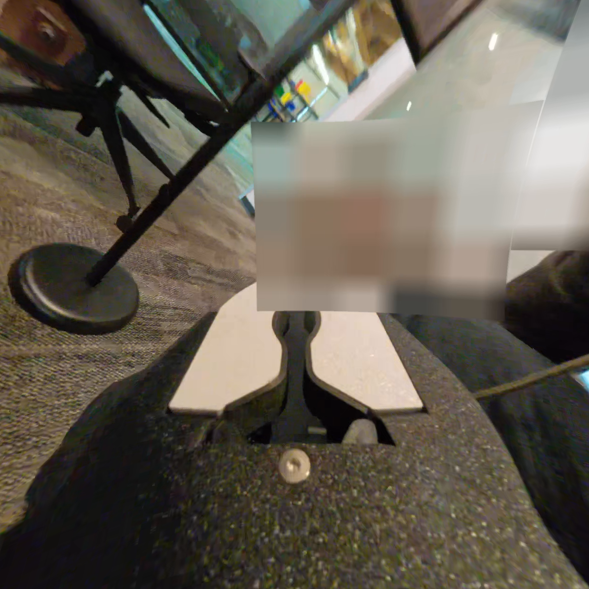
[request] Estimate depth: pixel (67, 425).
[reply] 0.457 m
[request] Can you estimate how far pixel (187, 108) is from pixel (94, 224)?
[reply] 0.446 m
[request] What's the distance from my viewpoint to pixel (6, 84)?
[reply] 0.812 m
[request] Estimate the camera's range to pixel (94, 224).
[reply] 0.763 m
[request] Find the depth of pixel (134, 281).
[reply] 0.726 m
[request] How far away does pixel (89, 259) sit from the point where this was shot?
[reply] 0.653 m
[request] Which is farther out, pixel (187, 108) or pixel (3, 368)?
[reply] Pixel (187, 108)
